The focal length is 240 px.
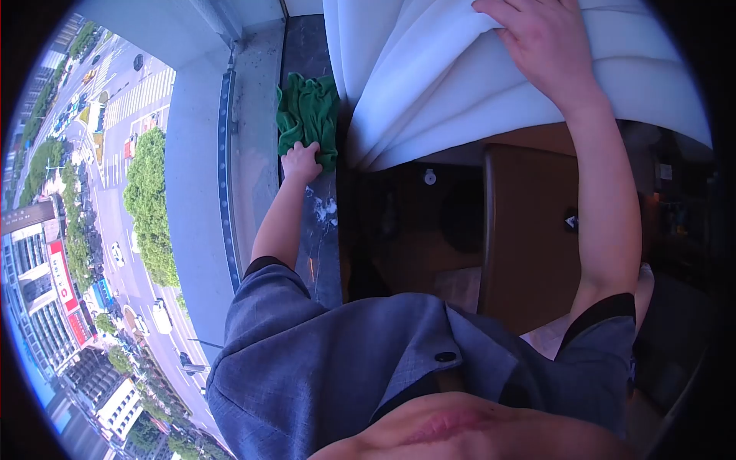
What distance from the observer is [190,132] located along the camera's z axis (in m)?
0.574

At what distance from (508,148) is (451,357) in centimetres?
50.2

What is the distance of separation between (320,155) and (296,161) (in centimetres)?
7.4

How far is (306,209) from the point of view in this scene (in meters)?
0.587

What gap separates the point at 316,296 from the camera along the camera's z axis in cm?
62.1

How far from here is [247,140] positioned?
581 mm

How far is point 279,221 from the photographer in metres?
0.372

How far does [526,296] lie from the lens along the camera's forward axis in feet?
1.660

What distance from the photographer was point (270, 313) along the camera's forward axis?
0.653 ft

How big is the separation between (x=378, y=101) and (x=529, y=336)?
1.288 m

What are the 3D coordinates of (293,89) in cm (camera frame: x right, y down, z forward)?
(-17.6, -36.3, 50.2)

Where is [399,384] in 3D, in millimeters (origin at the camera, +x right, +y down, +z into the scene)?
(28, 114, 149)

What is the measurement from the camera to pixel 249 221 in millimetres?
628

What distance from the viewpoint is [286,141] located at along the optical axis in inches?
20.46

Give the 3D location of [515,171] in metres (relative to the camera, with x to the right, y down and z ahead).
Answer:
(0.361, -0.145, 0.461)

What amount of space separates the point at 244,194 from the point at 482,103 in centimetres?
62.0
